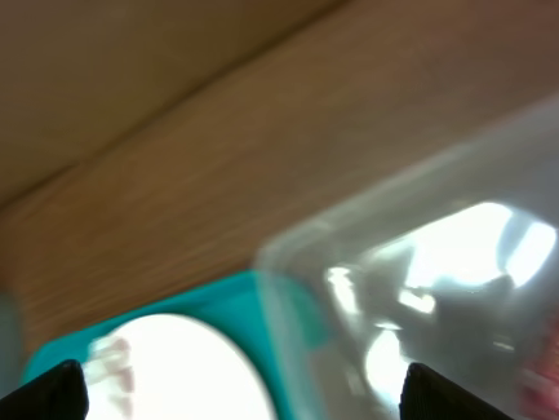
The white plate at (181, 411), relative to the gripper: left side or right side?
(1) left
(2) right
1

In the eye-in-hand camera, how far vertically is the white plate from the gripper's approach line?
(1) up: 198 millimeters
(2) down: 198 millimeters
2

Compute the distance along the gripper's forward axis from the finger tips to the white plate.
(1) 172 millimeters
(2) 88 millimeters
1

